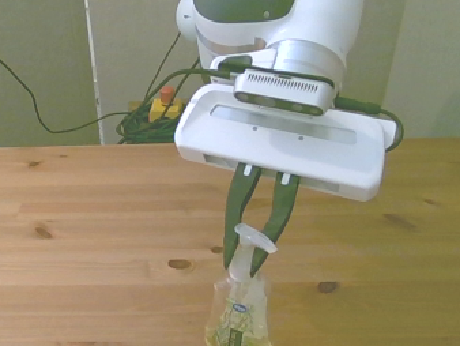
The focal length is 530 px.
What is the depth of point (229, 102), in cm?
53.7
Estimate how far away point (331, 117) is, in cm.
50.4
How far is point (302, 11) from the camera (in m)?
0.53
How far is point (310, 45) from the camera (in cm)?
51.1
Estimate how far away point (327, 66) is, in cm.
50.8
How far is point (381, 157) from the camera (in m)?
0.48
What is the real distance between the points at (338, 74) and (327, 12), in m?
0.06
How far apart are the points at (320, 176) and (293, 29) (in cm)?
15.3
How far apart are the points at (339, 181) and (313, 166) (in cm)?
2.6
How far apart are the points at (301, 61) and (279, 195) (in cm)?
12.9
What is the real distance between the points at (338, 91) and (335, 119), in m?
0.03
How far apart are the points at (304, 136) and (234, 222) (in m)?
0.10
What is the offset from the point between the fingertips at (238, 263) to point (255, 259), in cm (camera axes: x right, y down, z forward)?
1.2, -0.6, -1.3
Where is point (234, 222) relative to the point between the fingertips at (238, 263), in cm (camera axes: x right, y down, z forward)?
-0.3, -3.7, 0.5
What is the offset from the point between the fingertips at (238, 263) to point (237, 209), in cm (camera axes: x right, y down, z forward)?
0.0, -4.9, 1.0
